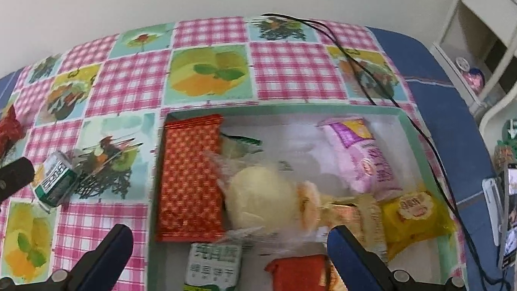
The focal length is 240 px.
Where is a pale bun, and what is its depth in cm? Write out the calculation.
Position in the image: (258, 197)
Endpoints: (225, 200), (297, 195)
Size in the image = sqrt((297 - 225)**2 + (200 - 195)**2) = 72 px
True size ~ 5.8 cm
Distance from the camera = focal length * true size / size in the image = 240 * 5.8 / 72 = 19.3 cm
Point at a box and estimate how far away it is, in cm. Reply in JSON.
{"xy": [410, 132], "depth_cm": 21.9}
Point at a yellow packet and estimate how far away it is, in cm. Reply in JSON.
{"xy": [414, 219], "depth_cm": 15.0}
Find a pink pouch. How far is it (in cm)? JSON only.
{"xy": [365, 155], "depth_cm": 19.2}
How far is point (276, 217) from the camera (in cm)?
17.5
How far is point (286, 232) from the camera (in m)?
0.19
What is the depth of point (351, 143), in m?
0.20
